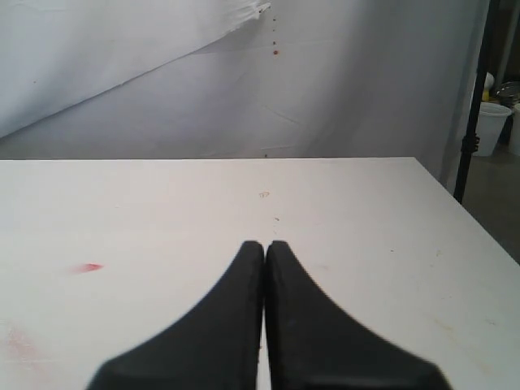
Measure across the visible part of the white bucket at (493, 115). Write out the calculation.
Actual span ~ 35.7 cm
Edge pixels: (487, 155), (496, 104)
Apparent span = sqrt((496 - 487)**2 + (155 - 104)**2) = 52 px
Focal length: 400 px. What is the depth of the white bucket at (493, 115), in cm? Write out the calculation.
Depth = focal length * actual span / apparent span = 400 * 35.7 / 52 = 274.6 cm
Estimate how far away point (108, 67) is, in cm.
90.1
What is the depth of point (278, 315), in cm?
7.9
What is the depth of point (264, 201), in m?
0.573
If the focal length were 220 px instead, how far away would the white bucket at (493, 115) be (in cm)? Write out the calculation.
Depth = focal length * actual span / apparent span = 220 * 35.7 / 52 = 151.0 cm
